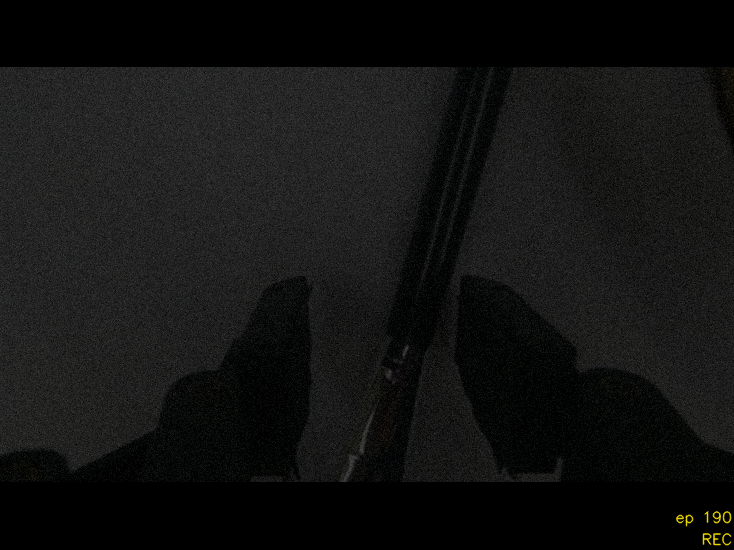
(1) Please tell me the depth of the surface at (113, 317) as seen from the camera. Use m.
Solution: 0.114 m.
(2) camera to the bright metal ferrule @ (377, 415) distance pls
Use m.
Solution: 0.103 m.
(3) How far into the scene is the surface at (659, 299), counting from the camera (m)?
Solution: 0.116 m.
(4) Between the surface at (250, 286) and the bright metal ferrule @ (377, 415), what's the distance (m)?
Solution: 0.045 m.
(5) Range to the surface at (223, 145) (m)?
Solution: 0.107 m.
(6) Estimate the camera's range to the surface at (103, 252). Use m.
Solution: 0.111 m.
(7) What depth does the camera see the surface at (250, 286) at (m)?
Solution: 0.114 m.
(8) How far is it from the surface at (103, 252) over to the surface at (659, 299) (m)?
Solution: 0.143 m.
